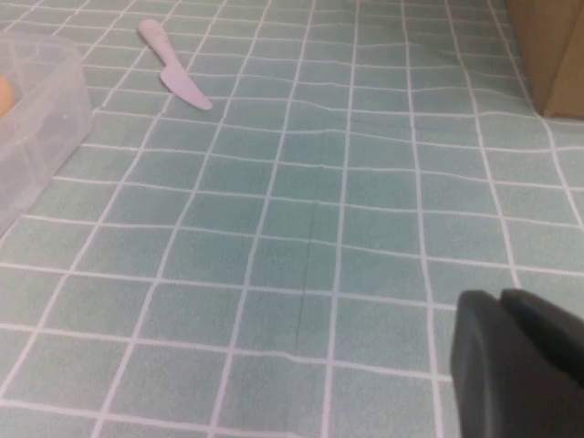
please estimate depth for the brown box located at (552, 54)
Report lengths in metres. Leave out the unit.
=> 0.402
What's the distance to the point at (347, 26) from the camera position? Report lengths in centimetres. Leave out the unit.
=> 53.5
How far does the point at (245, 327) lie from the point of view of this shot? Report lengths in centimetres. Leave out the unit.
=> 26.7
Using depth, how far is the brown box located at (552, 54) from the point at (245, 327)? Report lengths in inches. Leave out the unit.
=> 12.0
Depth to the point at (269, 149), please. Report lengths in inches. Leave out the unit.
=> 15.0
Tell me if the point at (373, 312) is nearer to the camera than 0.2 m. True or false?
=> False.
